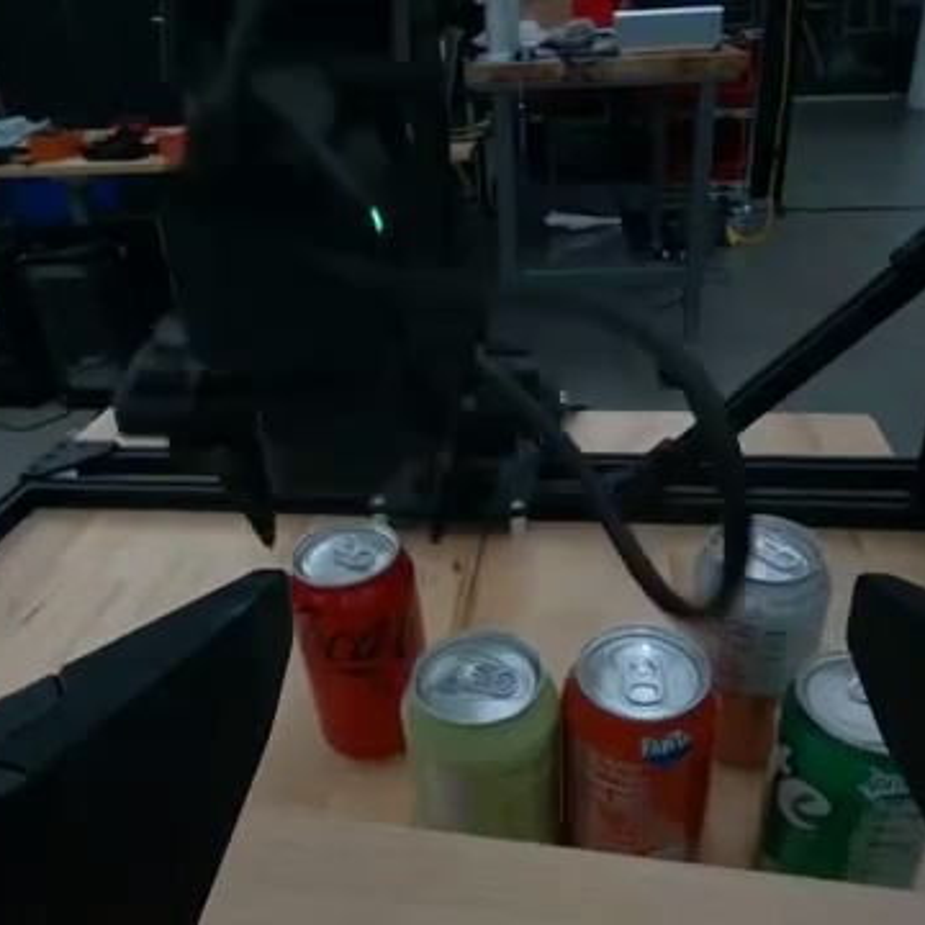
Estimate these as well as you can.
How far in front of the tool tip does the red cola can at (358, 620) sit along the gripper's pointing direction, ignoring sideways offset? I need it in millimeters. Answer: 249
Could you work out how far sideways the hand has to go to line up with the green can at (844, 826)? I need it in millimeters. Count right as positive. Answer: +116
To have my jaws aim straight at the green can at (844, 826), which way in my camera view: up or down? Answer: down
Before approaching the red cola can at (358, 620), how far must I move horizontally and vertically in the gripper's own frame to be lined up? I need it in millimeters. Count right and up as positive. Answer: (-80, -146)
